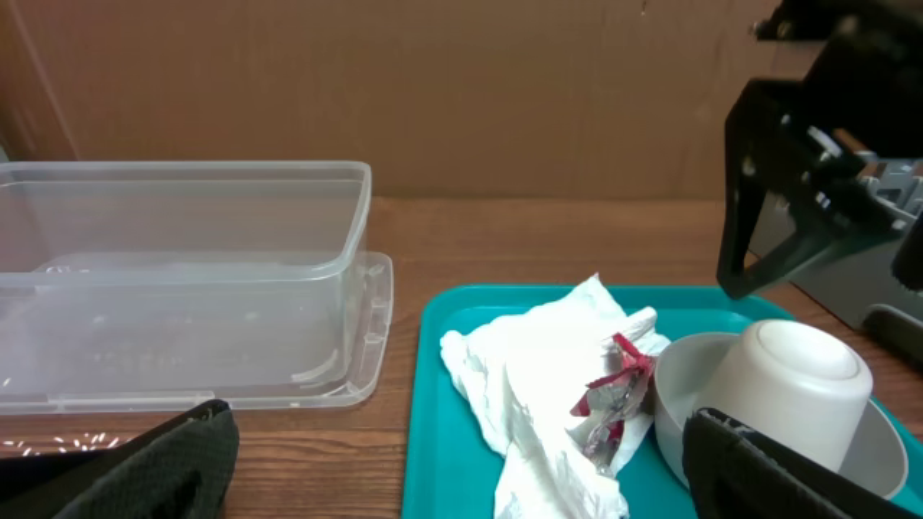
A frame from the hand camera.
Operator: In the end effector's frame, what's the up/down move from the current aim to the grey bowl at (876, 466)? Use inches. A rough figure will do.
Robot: Go 5 inches down.
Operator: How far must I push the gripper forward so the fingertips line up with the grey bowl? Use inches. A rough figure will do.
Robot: 4 inches in the pointing direction.
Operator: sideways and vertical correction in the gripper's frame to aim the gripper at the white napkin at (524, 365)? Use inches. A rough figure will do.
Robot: The gripper should go 2 inches right and 5 inches down.
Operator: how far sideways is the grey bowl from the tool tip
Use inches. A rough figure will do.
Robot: Estimate: 8 inches right.
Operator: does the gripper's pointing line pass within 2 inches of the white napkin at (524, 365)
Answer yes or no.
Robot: no
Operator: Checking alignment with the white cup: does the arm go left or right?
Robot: Right, I think.
